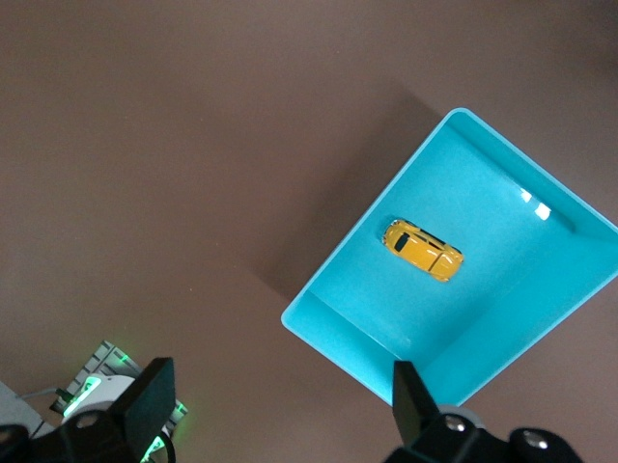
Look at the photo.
approach-axis distance from fingertips to the bin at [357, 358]: 0.32 meters
tool tip to the car along axis: 0.31 meters
the bin side-to-side offset from the gripper axis: Right: 0.08 meters
the car lateral displacement from the gripper axis: Right: 0.15 meters
